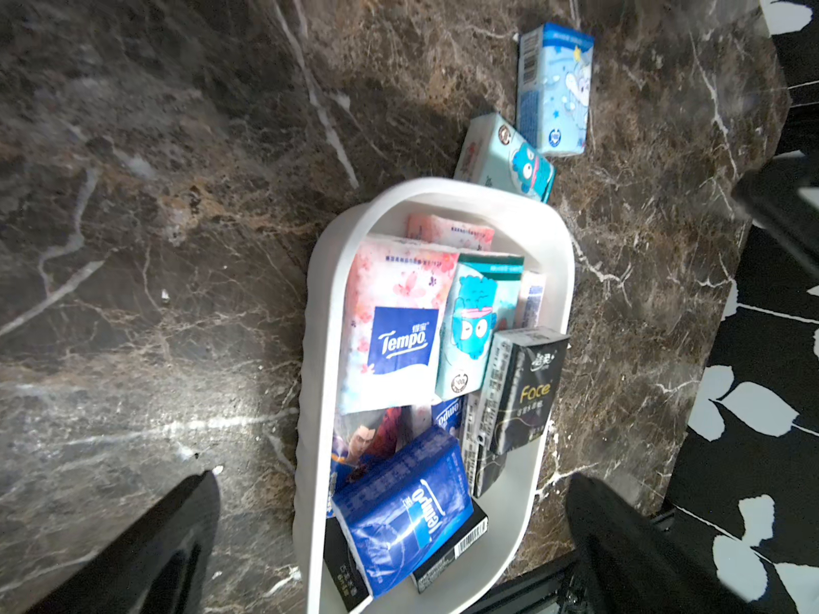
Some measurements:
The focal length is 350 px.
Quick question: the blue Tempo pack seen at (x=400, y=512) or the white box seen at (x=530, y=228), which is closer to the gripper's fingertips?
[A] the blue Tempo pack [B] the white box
A
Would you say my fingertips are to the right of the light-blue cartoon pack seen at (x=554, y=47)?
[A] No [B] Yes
A
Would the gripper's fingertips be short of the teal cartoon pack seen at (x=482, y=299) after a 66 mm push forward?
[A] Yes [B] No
A
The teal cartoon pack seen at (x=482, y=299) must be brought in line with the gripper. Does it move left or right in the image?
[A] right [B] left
B
